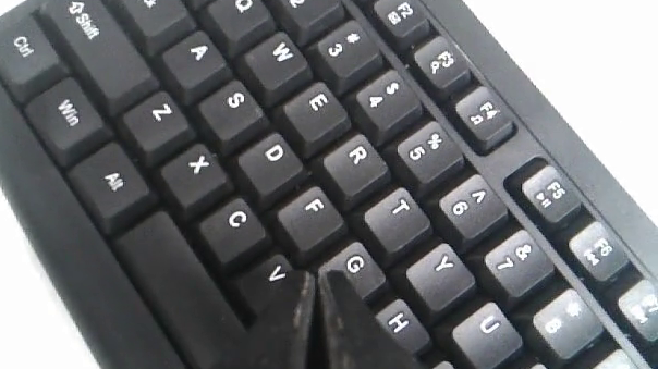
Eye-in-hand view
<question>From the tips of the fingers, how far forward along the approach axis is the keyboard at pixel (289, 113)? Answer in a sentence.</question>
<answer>In the pointing direction, the distance still to close between the jaws and the keyboard at pixel (289, 113) is 4.8 cm.</answer>
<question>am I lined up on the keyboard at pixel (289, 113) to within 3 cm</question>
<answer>no</answer>
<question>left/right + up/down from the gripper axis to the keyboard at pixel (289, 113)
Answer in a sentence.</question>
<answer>To line the gripper up with the keyboard at pixel (289, 113) in its own frame, it should move 0.6 cm left and 4.0 cm up.</answer>
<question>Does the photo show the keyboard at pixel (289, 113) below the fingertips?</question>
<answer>No.</answer>
